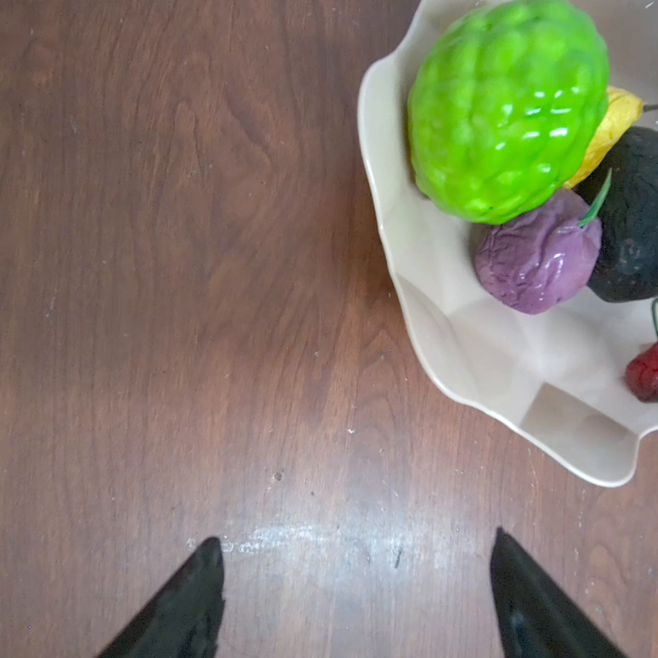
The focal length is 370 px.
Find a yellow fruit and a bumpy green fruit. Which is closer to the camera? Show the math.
Yellow fruit: at (626, 103), depth ≈ 17.1 cm
Bumpy green fruit: at (509, 101), depth ≈ 12.9 cm
Compare the depths: 12.9 < 17.1
Closer to the camera: bumpy green fruit
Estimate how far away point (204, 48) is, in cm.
18.2
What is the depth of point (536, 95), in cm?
12.8
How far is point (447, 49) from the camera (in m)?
0.141
